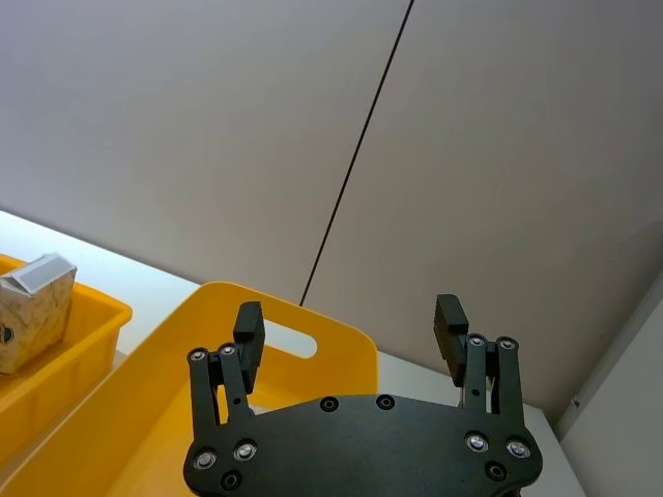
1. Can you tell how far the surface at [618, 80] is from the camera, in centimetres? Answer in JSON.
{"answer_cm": 46}
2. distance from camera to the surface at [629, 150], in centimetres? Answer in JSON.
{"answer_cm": 49}
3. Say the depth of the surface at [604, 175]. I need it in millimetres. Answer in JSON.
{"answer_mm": 509}
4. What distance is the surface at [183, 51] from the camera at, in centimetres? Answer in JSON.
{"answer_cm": 53}
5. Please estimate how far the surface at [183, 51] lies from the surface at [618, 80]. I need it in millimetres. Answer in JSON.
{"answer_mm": 531}
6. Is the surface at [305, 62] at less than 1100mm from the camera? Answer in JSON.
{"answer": true}
